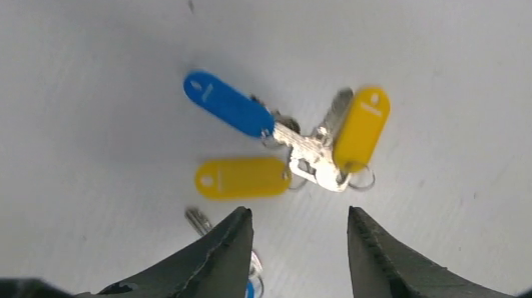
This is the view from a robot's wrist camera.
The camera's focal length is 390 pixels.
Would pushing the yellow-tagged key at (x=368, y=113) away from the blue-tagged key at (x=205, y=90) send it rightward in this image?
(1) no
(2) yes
2
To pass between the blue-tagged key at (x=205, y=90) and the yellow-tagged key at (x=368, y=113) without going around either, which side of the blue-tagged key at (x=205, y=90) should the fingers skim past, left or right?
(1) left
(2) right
2
